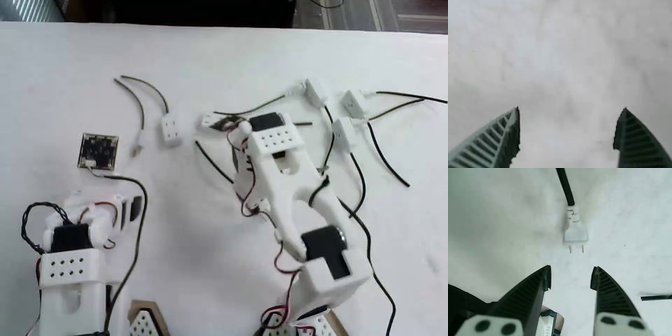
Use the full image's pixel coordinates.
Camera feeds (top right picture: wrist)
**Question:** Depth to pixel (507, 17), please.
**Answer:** 187 millimetres

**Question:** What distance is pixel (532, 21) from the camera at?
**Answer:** 186 millimetres

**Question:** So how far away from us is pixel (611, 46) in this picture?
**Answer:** 182 millimetres

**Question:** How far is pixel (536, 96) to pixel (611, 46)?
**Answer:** 60 millimetres

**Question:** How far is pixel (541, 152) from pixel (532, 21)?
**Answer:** 89 millimetres

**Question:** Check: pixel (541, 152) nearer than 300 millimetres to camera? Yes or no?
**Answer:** Yes

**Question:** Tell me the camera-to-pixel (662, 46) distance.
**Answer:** 181 millimetres

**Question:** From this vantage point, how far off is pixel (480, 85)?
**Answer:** 183 millimetres

